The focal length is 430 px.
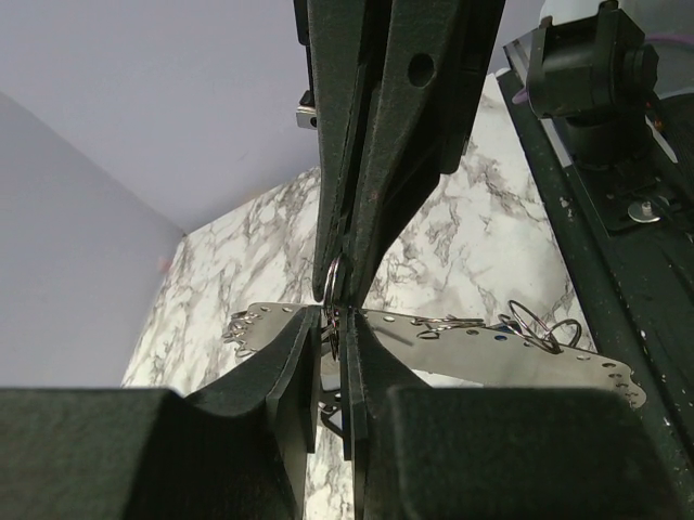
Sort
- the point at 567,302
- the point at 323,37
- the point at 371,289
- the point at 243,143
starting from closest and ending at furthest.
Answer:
the point at 323,37 → the point at 567,302 → the point at 371,289 → the point at 243,143

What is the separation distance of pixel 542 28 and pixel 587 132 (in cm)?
10.2

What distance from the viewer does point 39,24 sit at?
650 mm

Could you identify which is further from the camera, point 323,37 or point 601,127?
point 601,127

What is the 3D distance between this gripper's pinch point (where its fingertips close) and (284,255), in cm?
52.2

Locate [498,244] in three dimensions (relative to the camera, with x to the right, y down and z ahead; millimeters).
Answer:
(155, -22, 445)

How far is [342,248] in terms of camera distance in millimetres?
146

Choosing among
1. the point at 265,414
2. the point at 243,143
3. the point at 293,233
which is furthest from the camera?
the point at 243,143

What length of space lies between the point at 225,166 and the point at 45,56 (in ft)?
1.07

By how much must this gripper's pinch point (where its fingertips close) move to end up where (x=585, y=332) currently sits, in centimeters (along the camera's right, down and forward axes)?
(19.8, 3.6, 19.5)

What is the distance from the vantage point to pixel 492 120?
1.869 ft

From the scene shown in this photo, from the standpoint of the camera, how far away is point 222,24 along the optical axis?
2.099 feet

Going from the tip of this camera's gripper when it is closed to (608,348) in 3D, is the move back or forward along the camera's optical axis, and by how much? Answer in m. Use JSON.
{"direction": "forward", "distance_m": 0.179}

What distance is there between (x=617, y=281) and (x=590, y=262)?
32mm

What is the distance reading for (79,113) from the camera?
75.6 cm

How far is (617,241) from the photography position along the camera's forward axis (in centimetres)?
37.5

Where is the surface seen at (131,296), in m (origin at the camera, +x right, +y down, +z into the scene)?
(-0.420, 0.060, 0.810)

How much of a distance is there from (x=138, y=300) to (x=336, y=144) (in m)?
0.80

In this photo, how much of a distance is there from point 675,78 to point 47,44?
872 mm

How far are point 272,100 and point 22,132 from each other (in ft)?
1.44

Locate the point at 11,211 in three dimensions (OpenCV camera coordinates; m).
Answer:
(-0.544, -0.086, 0.673)

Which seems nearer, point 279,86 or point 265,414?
point 265,414

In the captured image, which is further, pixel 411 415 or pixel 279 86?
pixel 279 86

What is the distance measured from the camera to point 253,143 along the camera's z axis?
31.15 inches

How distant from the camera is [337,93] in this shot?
13.7 centimetres

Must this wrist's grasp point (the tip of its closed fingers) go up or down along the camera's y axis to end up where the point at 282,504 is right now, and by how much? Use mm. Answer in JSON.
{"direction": "down", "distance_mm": 24}

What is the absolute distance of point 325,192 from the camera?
14.3 centimetres
